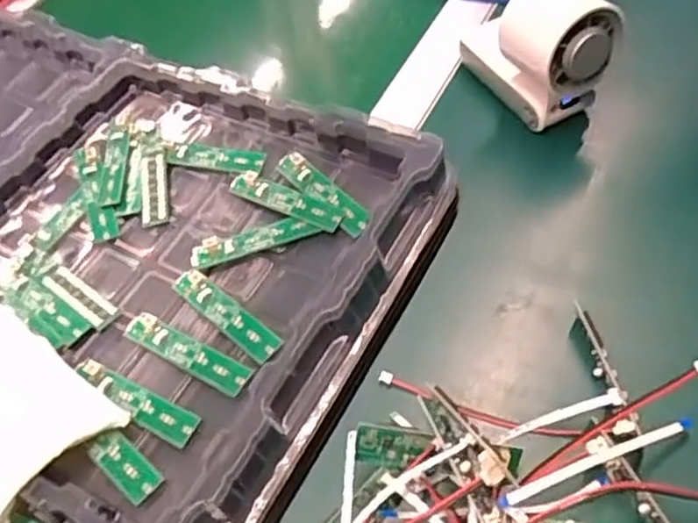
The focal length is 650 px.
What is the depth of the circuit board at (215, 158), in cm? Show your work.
Edge pixels: (165, 151), (263, 164)
Real size ~ 6.8 cm
Size in pixels = sqrt((263 - 165)**2 + (164 - 151)**2) = 99 px
Distance from the camera = focal length * real size / size in pixels = 650 * 6.8 / 99 = 44.6 cm
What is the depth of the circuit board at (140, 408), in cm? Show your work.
Edge pixels: (77, 366), (193, 435)
Real size ~ 7.3 cm
Size in pixels = sqrt((193 - 77)**2 + (435 - 366)**2) = 135 px
Distance from the camera = focal length * real size / size in pixels = 650 * 7.3 / 135 = 35.1 cm
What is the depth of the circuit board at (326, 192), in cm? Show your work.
Edge pixels: (283, 157), (365, 229)
Real size ~ 6.9 cm
Size in pixels = sqrt((365 - 283)**2 + (229 - 157)**2) = 109 px
Distance from the camera = focal length * real size / size in pixels = 650 * 6.9 / 109 = 41.1 cm
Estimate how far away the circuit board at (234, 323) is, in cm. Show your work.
Edge pixels: (181, 274), (273, 354)
Real size ~ 7.0 cm
Size in pixels = sqrt((273 - 181)**2 + (354 - 274)**2) = 122 px
Distance from the camera = focal length * real size / size in pixels = 650 * 7.0 / 122 = 37.3 cm
